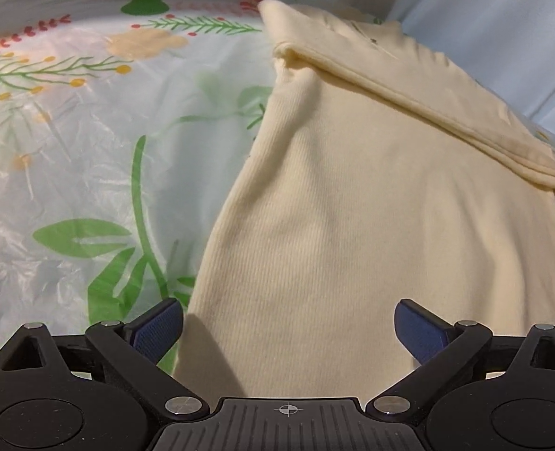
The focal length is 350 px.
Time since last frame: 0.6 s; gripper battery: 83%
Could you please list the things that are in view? A cream cloth, a leaf-printed covering and a black gripper with bluish pads.
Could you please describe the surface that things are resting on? It is a shiny, plastic-looking covering printed with green leaves and colourful plant designs.
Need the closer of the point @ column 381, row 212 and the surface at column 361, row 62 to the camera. The point @ column 381, row 212.
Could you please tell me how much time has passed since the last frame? 0.6 s
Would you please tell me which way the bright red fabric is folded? The fabric is actually cream rather than bright red, and it is folded over along its far edge.
